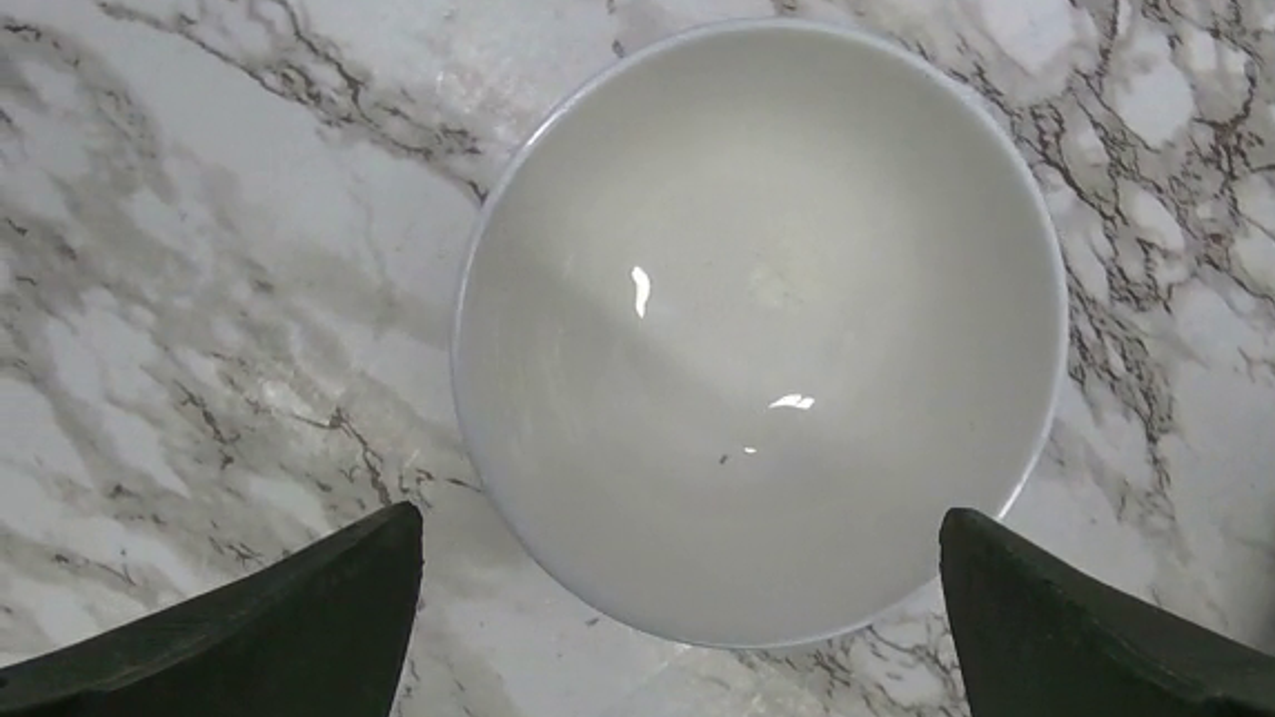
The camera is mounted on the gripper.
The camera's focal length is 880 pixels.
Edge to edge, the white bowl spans 12 centimeters.
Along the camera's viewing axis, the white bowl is 23 centimeters out.
